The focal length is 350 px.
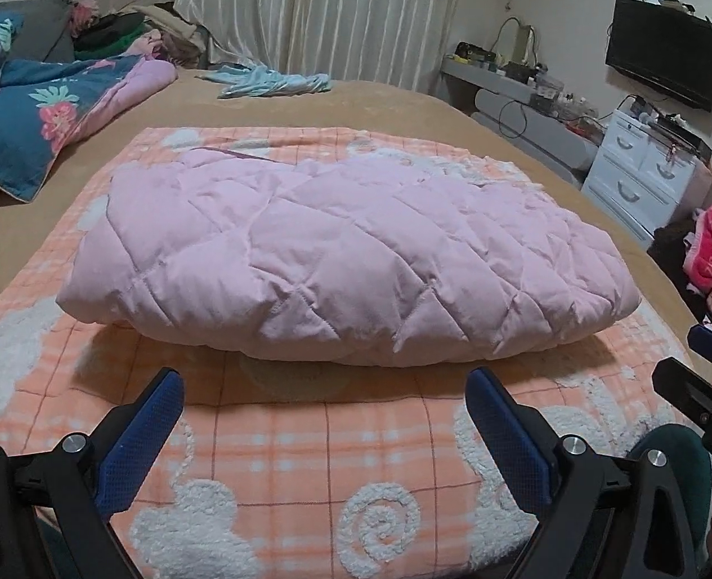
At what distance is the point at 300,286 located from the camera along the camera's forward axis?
0.218 metres

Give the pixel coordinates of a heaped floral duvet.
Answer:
(3, 110)

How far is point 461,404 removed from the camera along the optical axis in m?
0.278

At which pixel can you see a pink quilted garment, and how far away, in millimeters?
(352,267), 232 millimeters

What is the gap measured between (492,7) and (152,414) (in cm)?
362.5

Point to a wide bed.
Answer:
(267,104)

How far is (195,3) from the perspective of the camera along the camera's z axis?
5.607 feet

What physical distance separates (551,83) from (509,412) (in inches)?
103.04

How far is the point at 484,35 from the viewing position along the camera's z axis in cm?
241.7

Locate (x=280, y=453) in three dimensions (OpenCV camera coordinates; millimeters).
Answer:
(-51, 116, 221)

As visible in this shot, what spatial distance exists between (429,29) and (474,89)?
0.654 meters

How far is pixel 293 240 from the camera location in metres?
0.237

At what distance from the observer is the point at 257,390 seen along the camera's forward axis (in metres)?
0.251

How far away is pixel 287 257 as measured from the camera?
8.94 inches

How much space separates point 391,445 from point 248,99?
1095 millimetres

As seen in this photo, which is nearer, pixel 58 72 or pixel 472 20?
pixel 58 72

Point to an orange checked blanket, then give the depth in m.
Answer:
(323, 453), 0.229 m

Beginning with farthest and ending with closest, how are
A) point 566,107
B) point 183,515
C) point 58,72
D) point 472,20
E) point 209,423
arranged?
1. point 472,20
2. point 566,107
3. point 58,72
4. point 209,423
5. point 183,515

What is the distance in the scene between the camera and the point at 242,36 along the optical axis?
2043 millimetres

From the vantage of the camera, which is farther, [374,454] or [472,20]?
[472,20]

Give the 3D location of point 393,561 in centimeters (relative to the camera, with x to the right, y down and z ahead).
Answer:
(3.2, 19.5, 19.2)
